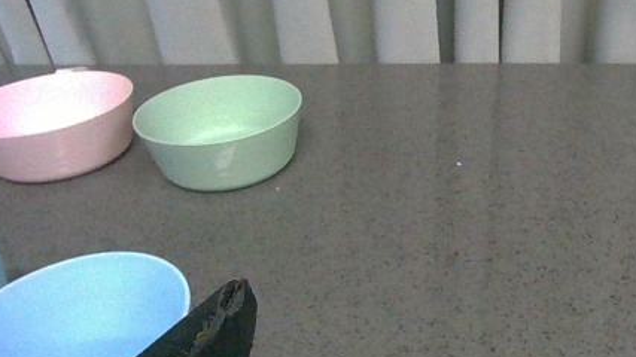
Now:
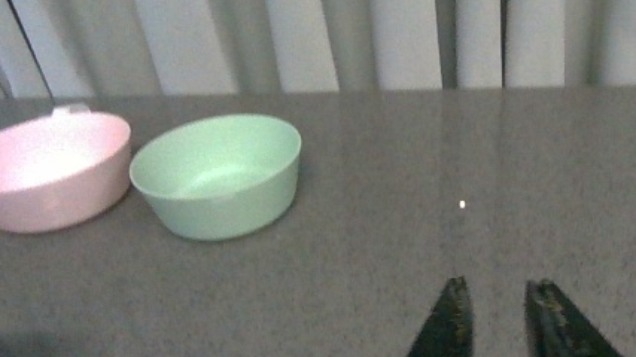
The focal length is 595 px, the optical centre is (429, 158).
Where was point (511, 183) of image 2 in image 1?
[506, 146]
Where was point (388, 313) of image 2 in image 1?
[384, 256]
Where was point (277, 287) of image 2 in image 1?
[276, 233]
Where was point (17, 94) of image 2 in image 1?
[18, 61]
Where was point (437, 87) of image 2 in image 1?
[435, 60]
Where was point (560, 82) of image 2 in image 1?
[556, 59]
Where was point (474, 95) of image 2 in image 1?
[471, 69]
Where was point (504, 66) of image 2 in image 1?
[501, 43]
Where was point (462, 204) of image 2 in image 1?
[458, 163]
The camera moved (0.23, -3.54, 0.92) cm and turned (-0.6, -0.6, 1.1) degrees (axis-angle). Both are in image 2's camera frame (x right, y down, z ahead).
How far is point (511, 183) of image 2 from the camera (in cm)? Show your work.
Match in image 1: (506, 146)
Lens distortion: small
With the camera's turn undone = (506, 146) rotated by (0.6, 0.6, -1.1) degrees = (512, 138)
Parallax in y = 138 - 183 = -45 px
Pixels from centre = 138 - 158 = -20 px
Depth = (focal length * move down - pixels from centre * move ahead) / parallax = (595 * (-3.54) - (-20) * 0.92) / (-45) = (-2106.3 - (-18.4)) / (-45) = -2087.9 / (-45) = 46.4 cm
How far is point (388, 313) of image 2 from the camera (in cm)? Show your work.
Match in image 1: (384, 256)
Lens distortion: small
With the camera's turn undone = (384, 256) rotated by (0.6, 0.6, -1.1) degrees = (392, 250)
Parallax in y = 250 - 313 = -63 px
Pixels from centre = 250 - 158 = 92 px
Depth = (focal length * move down - pixels from centre * move ahead) / parallax = (595 * (-3.54) - 92 * 0.92) / (-63) = (-2106.3 - 84.64) / (-63) = -2190.94 / (-63) = 34.8 cm
